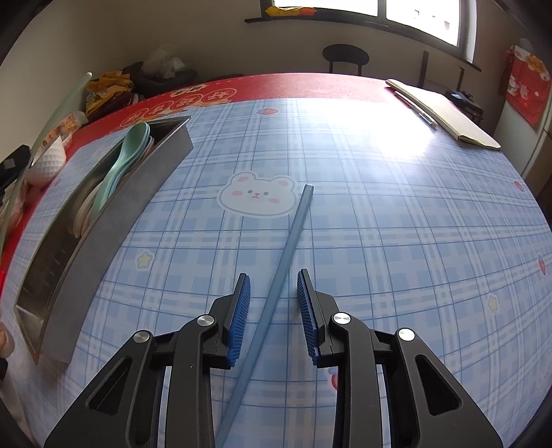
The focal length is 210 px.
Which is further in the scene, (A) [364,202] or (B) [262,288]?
(A) [364,202]

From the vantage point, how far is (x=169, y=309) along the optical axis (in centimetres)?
12.1

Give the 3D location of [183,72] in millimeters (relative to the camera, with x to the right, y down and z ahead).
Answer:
(-460, -775, 804)

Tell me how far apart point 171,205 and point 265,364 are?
15.2cm

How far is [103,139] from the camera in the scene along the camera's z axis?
0.331m

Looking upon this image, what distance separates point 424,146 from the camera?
0.217 m

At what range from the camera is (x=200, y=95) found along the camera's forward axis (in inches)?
14.78

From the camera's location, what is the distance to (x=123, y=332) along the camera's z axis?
10.8 centimetres

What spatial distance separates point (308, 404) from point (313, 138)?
24.1 cm

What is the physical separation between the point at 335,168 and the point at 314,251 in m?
0.092

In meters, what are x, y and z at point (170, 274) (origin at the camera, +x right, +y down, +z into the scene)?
(-0.075, 0.036, 0.136)

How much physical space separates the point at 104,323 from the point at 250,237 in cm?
13.8

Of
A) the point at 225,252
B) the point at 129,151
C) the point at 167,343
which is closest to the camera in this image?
the point at 167,343

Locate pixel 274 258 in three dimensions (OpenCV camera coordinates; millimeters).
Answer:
(-1, 23, 139)

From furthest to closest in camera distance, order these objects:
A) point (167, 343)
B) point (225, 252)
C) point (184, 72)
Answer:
point (184, 72) → point (225, 252) → point (167, 343)

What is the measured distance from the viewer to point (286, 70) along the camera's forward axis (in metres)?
0.963

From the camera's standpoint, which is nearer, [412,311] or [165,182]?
[412,311]

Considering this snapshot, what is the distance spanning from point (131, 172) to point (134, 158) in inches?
2.30

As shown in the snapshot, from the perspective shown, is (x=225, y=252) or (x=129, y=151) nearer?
(x=225, y=252)

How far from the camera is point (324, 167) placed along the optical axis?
7.58 inches

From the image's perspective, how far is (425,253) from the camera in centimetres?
13.1

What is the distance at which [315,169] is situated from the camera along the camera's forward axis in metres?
0.191

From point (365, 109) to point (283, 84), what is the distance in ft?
0.596
